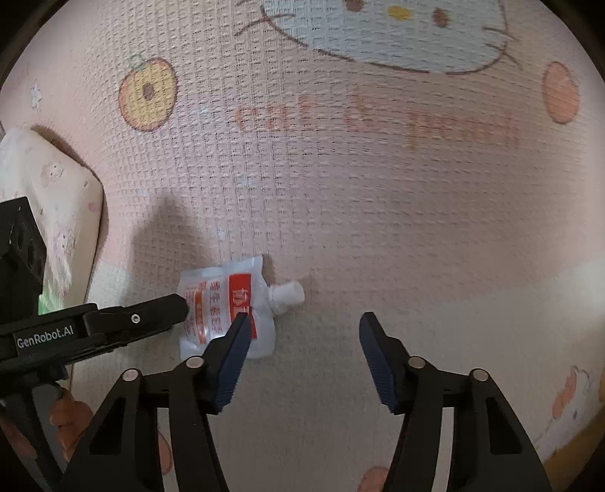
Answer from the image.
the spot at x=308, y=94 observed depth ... 4.3 inches
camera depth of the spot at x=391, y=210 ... 5.2 inches
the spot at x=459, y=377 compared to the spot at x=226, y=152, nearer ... the spot at x=459, y=377
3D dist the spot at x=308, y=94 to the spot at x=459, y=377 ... 6.1 inches
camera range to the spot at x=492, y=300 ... 3.9 inches
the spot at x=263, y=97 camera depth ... 4.4 inches
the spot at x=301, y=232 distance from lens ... 5.6 inches
